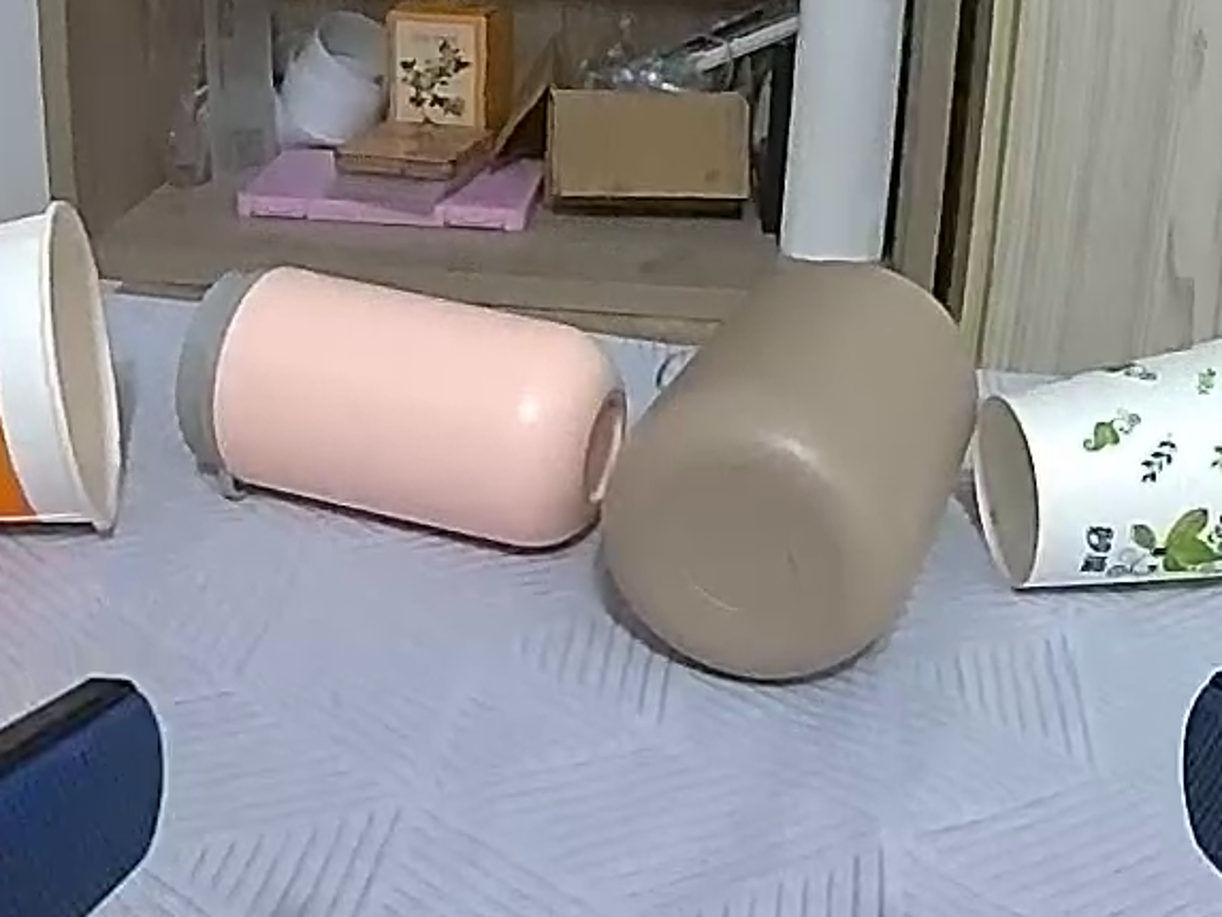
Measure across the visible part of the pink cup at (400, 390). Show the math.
Real size ≈ 6.2 cm
Edges: (371, 519), (422, 294)
Size in pixels = √((422 - 371)² + (519 - 294)²) = 231 px
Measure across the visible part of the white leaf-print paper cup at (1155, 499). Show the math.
Real size ≈ 6.0 cm
Edges: (1130, 363), (1171, 583)
Size in pixels = √((1171 - 1130)² + (583 - 363)²) = 224 px
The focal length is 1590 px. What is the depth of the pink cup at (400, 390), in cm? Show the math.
Depth = focal length · real size / size in pixels = 1590 · 6.2 / 231 = 42.7 cm
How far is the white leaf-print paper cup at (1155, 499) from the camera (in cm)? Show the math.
Depth = focal length · real size / size in pixels = 1590 · 6.0 / 224 = 42.6 cm
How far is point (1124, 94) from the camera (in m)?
0.730
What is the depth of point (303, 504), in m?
0.446
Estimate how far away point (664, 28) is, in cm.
107.3
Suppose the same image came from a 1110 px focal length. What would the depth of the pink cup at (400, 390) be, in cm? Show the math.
Depth = focal length · real size / size in pixels = 1110 · 6.2 / 231 = 29.8 cm
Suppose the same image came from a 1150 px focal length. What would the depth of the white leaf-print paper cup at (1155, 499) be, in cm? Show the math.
Depth = focal length · real size / size in pixels = 1150 · 6.0 / 224 = 30.8 cm
